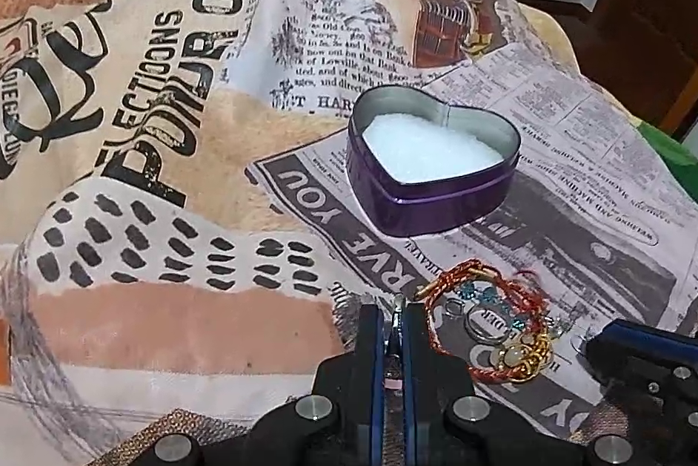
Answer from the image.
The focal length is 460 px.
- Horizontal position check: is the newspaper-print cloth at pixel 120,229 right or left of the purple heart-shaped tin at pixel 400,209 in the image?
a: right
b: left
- b
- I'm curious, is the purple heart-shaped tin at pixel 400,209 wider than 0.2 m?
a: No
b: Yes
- a
